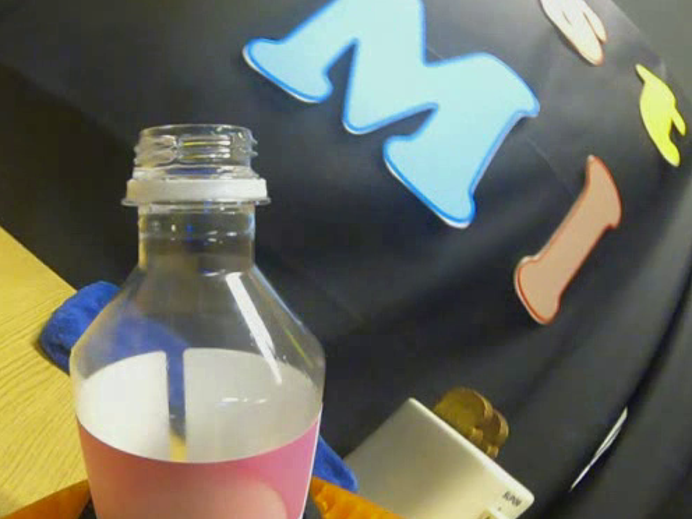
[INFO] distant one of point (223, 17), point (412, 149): point (412, 149)
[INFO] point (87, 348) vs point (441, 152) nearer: point (87, 348)
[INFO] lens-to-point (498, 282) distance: 0.608 m
